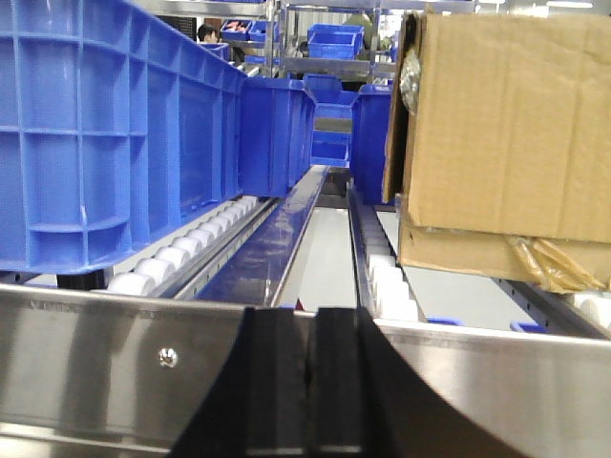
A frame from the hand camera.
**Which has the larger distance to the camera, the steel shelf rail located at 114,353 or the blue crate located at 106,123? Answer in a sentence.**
The more distant is the blue crate.

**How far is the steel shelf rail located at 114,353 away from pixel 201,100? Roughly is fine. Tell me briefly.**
0.31 m

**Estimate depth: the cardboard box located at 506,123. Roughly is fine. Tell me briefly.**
Close to 0.34 m.

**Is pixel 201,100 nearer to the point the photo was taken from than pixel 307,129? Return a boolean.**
true

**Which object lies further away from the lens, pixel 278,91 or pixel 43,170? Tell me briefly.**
Pixel 278,91, by depth.

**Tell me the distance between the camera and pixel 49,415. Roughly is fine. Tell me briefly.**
Approximately 0.23 m.

